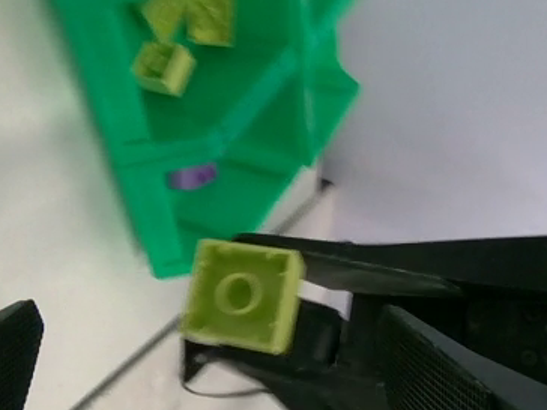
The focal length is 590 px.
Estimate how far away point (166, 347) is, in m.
0.58
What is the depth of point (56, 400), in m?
0.46
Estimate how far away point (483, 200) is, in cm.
76.7
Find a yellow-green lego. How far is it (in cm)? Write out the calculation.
Location: (242, 290)
Edges: (190, 288), (297, 304)
Size in the image = √((297 - 190)² + (304 - 288)²) = 108 px
Actual size ≈ 3.3 cm
Distance = focal length × actual size / size in the image = 590 × 3.3 / 108 = 18.0 cm
